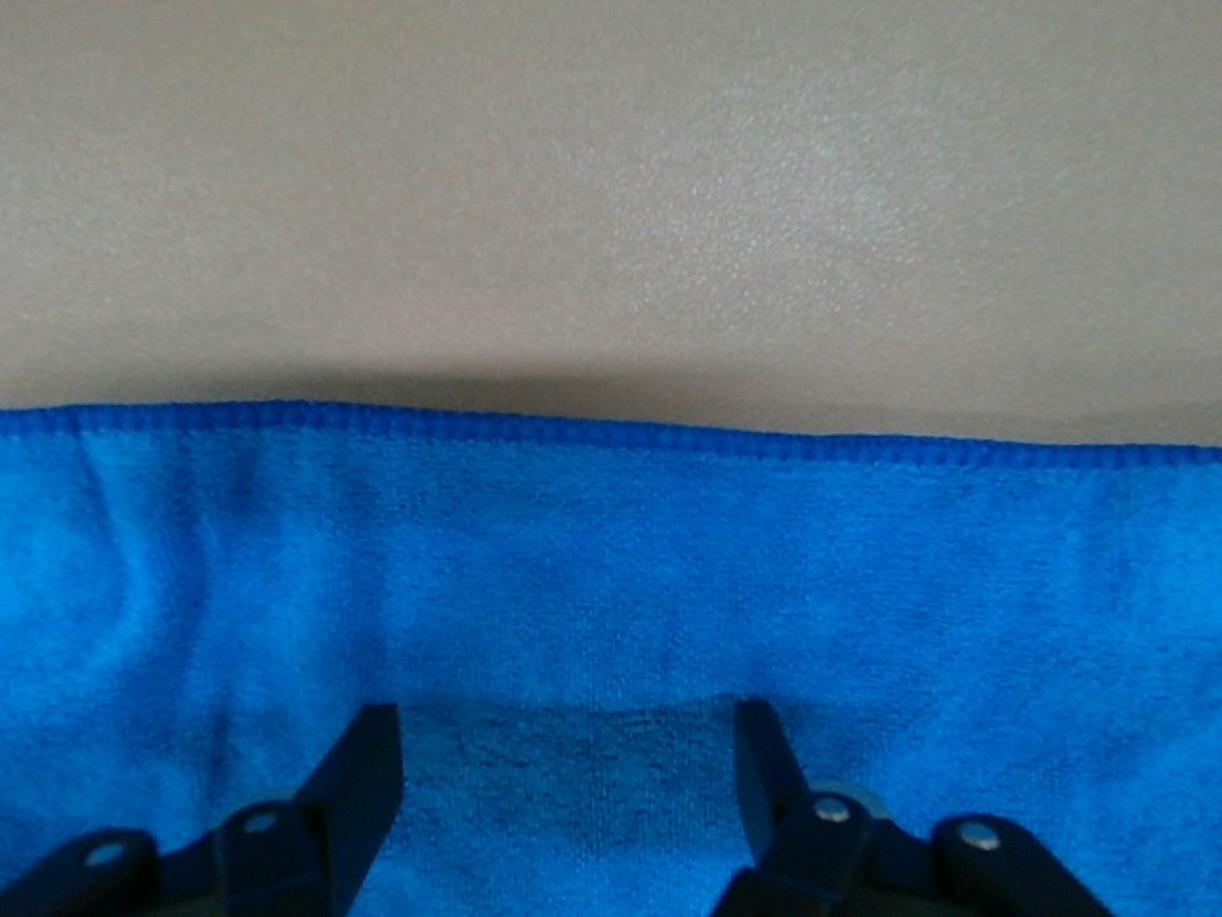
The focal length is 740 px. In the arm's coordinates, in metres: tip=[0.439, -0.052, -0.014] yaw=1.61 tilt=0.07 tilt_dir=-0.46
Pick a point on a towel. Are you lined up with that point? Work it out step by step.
Towel: at (611, 547)
Going straight down, the gripper lands at: (567, 730)
Gap right in the image ~ 0.011 m
Gap up in the image ~ 0.044 m
Image right, in the arm's axes = (cos(yaw), sin(yaw)) = (cos(1.61), sin(1.61)) = (-0.039, 0.999)
Image up, in the arm's axes = (-sin(yaw), cos(yaw)) = (-0.999, -0.039)
Move = gap right * image right + gap up * image up = 0.011 * (-0.039, 0.999) + 0.044 * (-0.999, -0.039) = (-0.044, 0.009) m
New position = tip + move = (0.439, -0.052) + (-0.044, 0.009) = (0.395, -0.043) m
Length of the move = sqrt((-0.044)**2 + 0.009**2) = 0.045 m
Lined up (within 0.02 m)? 0.045 >= 0.02, so no
